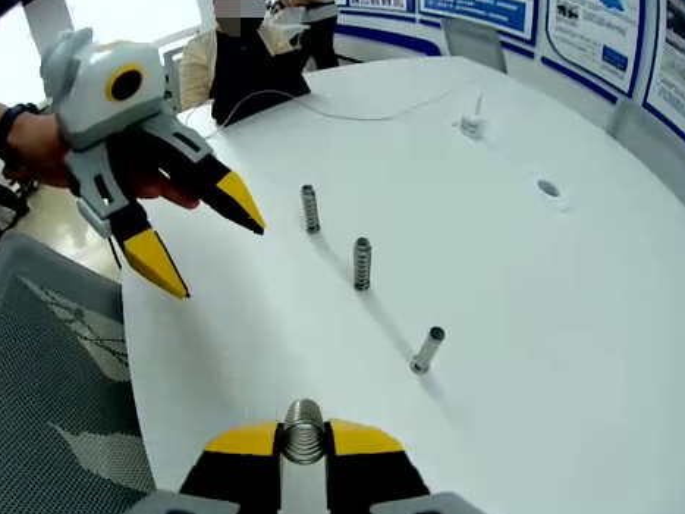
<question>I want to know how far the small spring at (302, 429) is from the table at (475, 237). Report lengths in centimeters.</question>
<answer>29.6 centimeters</answer>
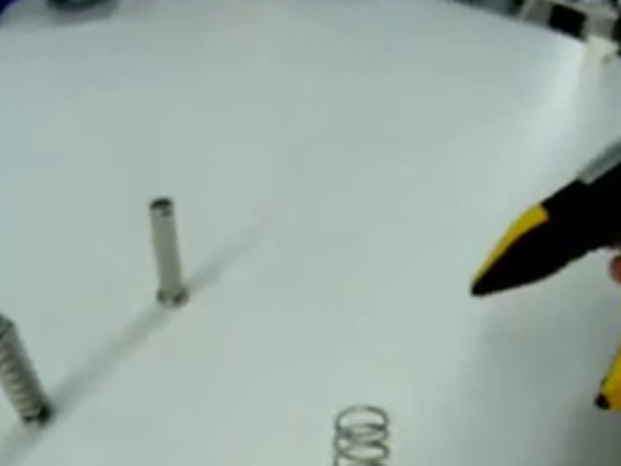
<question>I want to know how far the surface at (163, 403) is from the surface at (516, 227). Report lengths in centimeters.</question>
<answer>17.1 centimeters</answer>
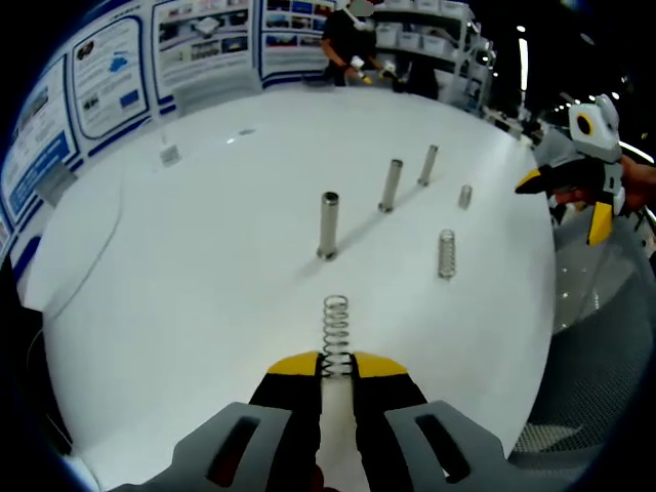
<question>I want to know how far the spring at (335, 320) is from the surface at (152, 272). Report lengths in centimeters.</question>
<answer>17.6 centimeters</answer>
